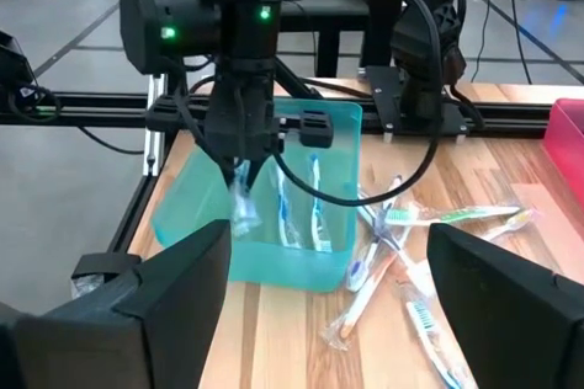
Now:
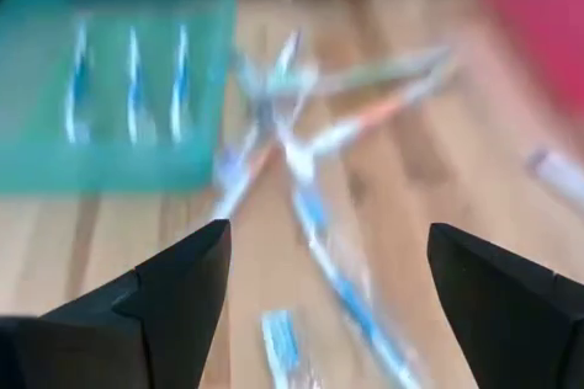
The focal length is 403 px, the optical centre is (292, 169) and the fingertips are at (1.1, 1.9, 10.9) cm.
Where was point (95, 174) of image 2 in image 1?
[257, 266]
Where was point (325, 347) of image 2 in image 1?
out of view
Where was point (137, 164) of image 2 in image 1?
[288, 262]
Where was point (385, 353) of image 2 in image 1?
out of view
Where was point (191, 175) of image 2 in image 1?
[329, 278]
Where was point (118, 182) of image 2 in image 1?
[275, 276]
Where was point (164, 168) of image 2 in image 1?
[309, 268]
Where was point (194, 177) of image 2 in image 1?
[331, 280]
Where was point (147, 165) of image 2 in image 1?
[295, 264]
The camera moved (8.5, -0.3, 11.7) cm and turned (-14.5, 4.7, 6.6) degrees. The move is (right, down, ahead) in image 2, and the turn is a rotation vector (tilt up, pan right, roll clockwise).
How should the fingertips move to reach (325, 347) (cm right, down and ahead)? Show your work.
Match in image 1: out of view, so can't triangulate
Depth by eye ≈ 22.4 cm
Right of the camera = (x - centre x) · depth / focal length = (325 - 292) · 22.4 / 403 = 1.8 cm
Down from the camera = (y - centre y) · depth / focal length = (347 - 169) · 22.4 / 403 = 9.9 cm
Offset = (right, down, depth) - fingertips = (1.8, 9.9, 22.4) - (1.1, 1.9, 10.9) = (0.7, 8.0, 11.5) cm
Between the fingers? no
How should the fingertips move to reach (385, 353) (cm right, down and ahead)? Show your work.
Match in image 1: out of view, so can't triangulate
Depth by eye ≈ 22.2 cm
Right of the camera = (x - centre x) · depth / focal length = (385 - 292) · 22.2 / 403 = 5.1 cm
Down from the camera = (y - centre y) · depth / focal length = (353 - 169) · 22.2 / 403 = 10.1 cm
Offset = (right, down, depth) - fingertips = (5.1, 10.1, 22.2) - (1.1, 1.9, 10.9) = (4.0, 8.2, 11.3) cm
Between the fingers? no
